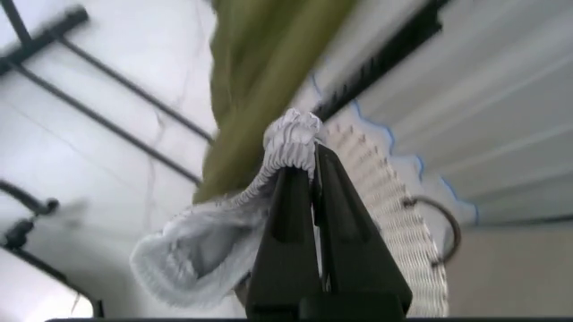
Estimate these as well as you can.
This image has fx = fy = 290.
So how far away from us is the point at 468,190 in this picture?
Roughly 1.32 m.

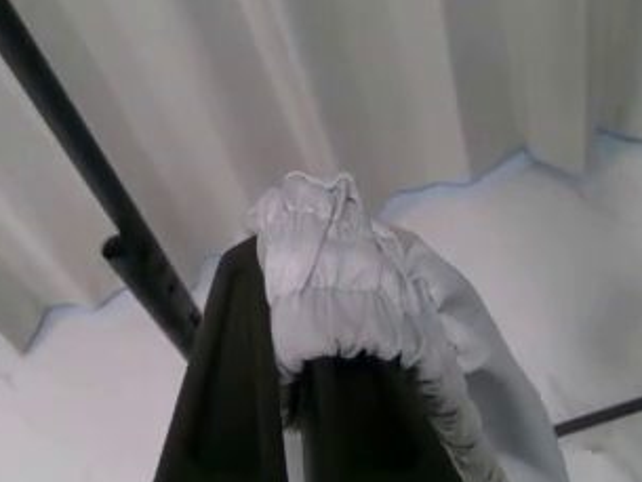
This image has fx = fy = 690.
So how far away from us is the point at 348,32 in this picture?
Roughly 1.17 m.

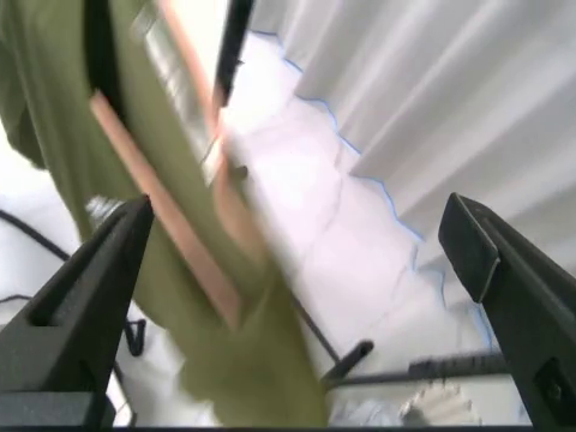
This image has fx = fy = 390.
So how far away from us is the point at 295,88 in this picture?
Roughly 1.57 m.

